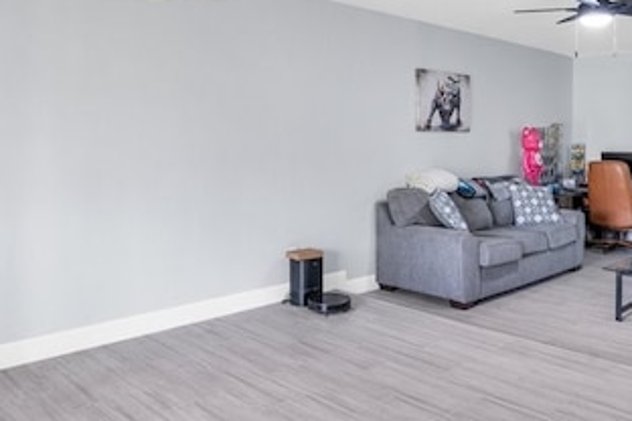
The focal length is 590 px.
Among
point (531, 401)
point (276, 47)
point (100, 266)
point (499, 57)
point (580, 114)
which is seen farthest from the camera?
point (580, 114)

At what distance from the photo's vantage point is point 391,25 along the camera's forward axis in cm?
520

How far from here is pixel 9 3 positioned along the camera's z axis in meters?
3.14

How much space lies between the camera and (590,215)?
666 centimetres

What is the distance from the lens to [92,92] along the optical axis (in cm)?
348

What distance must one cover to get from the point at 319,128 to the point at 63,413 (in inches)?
108

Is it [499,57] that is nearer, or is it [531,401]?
[531,401]

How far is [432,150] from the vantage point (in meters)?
5.73

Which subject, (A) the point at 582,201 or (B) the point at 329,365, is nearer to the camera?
(B) the point at 329,365

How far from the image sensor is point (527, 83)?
6914 millimetres

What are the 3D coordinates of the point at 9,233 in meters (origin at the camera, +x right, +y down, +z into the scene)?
(-1.69, 0.11, 3.30)

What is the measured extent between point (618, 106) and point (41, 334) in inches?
272

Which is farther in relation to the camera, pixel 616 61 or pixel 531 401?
pixel 616 61

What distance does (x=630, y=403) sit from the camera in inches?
116

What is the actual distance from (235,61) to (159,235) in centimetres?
133

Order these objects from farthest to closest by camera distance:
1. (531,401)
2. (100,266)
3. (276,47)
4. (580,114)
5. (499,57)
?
1. (580,114)
2. (499,57)
3. (276,47)
4. (100,266)
5. (531,401)

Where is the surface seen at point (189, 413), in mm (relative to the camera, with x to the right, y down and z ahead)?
(-585, 925, 2856)

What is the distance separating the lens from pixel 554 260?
5430 mm

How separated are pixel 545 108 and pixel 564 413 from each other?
525 centimetres

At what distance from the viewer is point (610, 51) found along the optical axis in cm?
701

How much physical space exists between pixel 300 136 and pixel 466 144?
2292mm

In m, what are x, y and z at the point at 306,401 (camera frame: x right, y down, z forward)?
(-0.04, 0.91, 2.98)

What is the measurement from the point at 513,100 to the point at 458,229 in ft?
8.79
